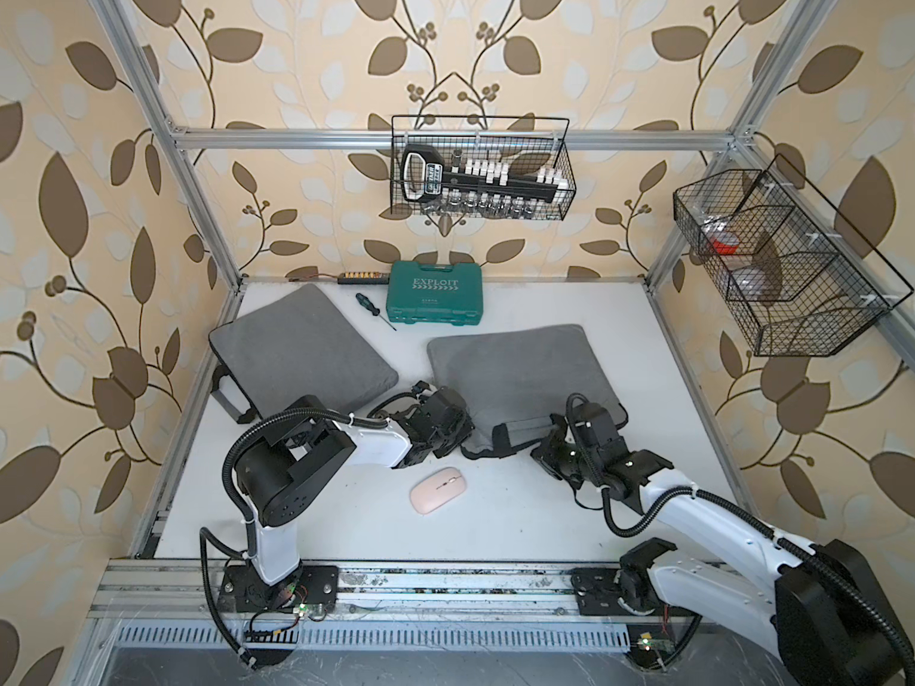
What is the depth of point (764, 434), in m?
0.877
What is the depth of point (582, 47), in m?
0.819
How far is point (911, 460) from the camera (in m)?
0.616
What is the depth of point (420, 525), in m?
0.844
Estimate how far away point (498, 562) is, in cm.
78.6
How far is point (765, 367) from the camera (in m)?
0.887
